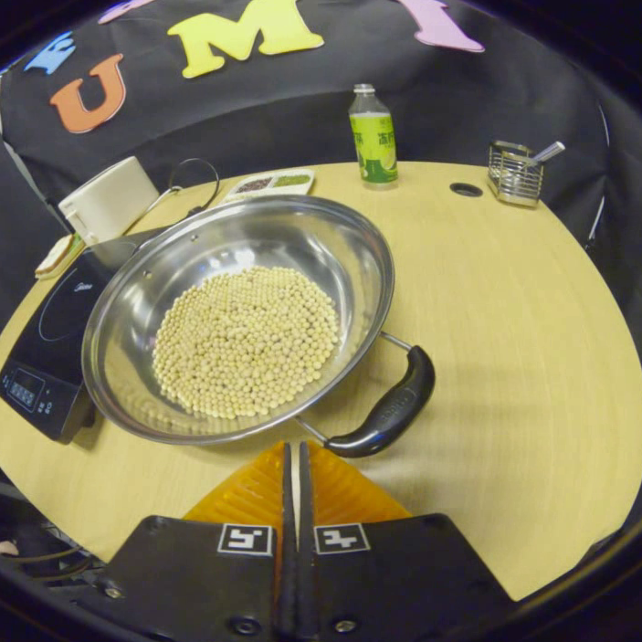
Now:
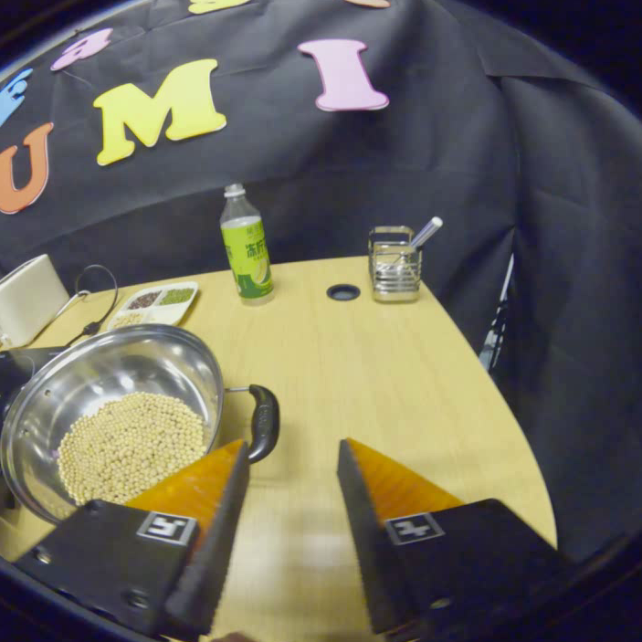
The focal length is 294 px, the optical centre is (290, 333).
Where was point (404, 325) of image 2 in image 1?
[528, 225]
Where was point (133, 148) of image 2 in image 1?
[223, 62]
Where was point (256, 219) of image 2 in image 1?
[385, 114]
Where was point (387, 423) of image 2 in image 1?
[529, 302]
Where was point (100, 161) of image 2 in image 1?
[187, 74]
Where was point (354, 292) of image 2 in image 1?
[476, 192]
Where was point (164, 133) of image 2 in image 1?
[257, 49]
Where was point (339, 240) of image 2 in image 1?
[448, 152]
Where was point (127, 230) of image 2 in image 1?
[223, 132]
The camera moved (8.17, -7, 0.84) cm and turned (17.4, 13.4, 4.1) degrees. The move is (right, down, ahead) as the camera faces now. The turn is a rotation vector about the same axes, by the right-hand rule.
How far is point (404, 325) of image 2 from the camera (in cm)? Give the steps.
Match in image 1: (528, 225)
Lens distortion: too large to triangulate
Depth: about 37.0 cm
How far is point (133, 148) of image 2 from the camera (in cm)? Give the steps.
Match in image 1: (223, 62)
Lens distortion: too large to triangulate
Depth: about 52.2 cm
